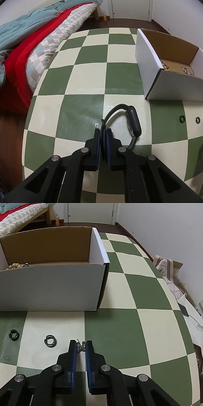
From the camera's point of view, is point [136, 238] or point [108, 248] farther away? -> Point [136, 238]
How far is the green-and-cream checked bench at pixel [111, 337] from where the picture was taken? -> 5.4 inches
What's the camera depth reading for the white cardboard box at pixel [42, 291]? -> 4.5 inches
